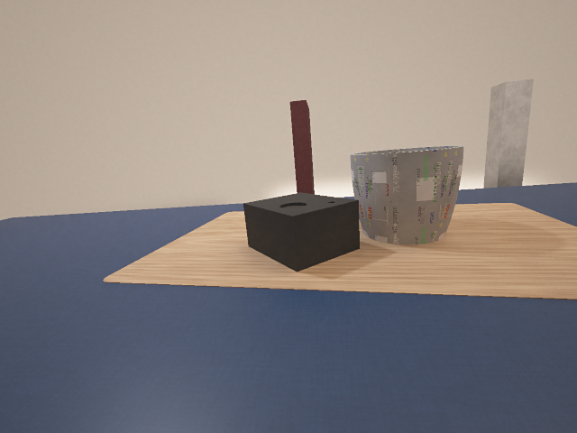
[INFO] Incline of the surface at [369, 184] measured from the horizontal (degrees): 85
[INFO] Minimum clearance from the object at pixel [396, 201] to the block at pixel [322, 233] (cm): 2.4
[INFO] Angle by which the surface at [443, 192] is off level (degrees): 83
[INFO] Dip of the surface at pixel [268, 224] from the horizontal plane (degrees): 90
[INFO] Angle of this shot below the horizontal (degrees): 13
